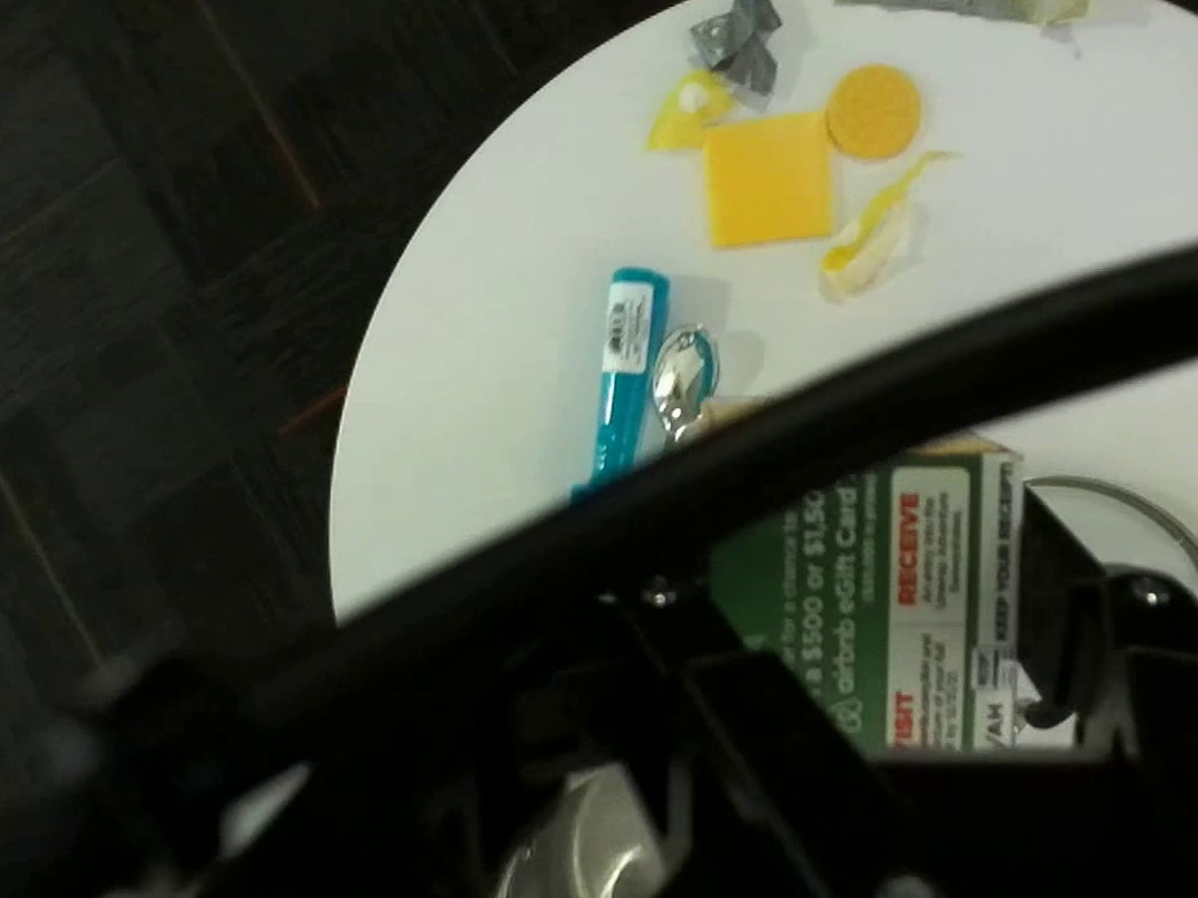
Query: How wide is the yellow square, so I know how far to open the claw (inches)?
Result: 2.6 inches.
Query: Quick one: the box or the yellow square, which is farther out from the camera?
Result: The yellow square.
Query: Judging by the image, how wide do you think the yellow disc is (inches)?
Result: 1.9 inches.
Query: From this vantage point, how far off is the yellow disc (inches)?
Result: 19.1 inches.
